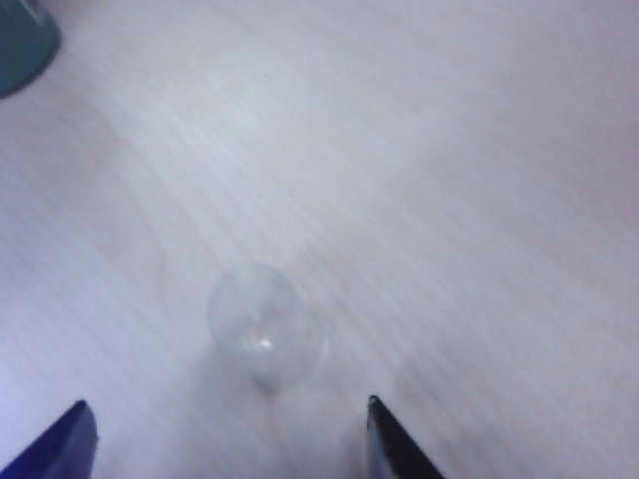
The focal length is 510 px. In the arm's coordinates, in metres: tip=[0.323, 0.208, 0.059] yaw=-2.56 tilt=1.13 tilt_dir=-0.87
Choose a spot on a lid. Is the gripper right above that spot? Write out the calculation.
Lid: at (265, 324)
Where the gripper would land: (275, 432)
Offset right in the picture ≈ -0.003 m
Offset up in the picture ≈ 0.026 m
Picture right, in the arm's axes = (cos(yaw), sin(yaw)) = (cos(-2.56), sin(-2.56)) = (-0.836, -0.549)
Picture up, in the arm's axes = (-sin(yaw), cos(yaw)) = (0.549, -0.836)
Move = offset right * picture right + offset up * picture up = -0.003 * (-0.836, -0.549) + 0.026 * (0.549, -0.836) = (0.017, -0.020) m
Goal = tip + move = (0.323, 0.208) + (0.017, -0.020) = (0.340, 0.188) m
Length of the move = sqrt(0.017^2 + (-0.020)^2) = 0.026 m
Lined up (within 0.02 m)? 0.026 >= 0.02, so no
